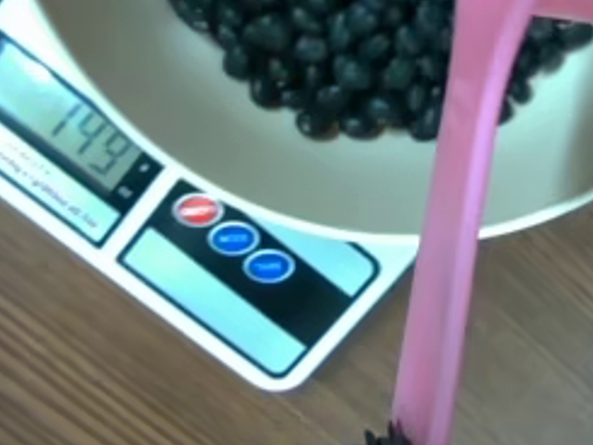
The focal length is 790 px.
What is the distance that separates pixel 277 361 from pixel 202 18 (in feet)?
0.384

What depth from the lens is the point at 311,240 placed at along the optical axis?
9.93 inches

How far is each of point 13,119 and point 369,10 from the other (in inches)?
4.81

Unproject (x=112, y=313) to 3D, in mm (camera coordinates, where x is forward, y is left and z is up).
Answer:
(286, 63, -31)

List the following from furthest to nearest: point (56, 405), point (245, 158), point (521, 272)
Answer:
point (56, 405), point (521, 272), point (245, 158)

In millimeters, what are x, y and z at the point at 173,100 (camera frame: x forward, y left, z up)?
(187, 28, 28)

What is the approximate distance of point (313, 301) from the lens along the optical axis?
25.9 cm

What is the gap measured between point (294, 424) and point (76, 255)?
9.7 cm

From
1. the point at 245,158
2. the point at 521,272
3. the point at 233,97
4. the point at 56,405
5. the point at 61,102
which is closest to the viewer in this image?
the point at 245,158

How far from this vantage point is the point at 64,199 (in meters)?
0.260

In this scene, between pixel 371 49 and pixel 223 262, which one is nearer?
pixel 371 49

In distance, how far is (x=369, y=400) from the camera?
0.286 meters

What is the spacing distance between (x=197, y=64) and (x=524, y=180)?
89 millimetres

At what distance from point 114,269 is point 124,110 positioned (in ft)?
0.352

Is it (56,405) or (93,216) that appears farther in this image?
(56,405)

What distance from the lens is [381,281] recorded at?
0.254 metres

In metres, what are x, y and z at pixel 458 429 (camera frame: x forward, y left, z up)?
(0.288, -0.061, -0.077)

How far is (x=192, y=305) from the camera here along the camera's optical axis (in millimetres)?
265

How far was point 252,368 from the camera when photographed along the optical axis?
269mm

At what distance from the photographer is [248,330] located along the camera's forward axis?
0.265 m

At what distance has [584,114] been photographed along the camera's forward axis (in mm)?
192

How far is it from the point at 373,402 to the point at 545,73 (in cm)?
13.7

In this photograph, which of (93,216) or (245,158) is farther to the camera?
(93,216)
